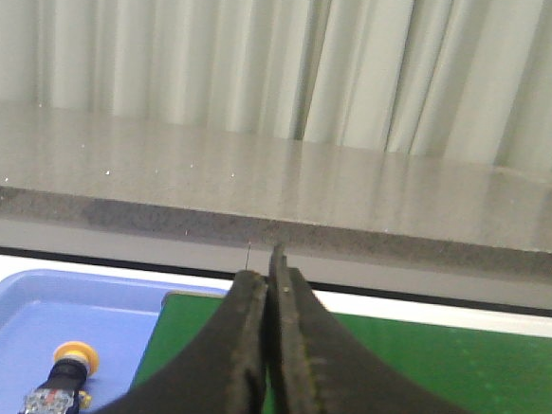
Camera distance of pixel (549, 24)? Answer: 111.2cm
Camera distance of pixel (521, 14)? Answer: 108.5cm
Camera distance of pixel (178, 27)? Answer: 111.4cm
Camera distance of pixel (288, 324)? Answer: 8.5cm
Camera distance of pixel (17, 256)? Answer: 62.5cm
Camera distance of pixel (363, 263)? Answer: 63.8cm
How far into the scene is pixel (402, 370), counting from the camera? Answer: 38.6cm
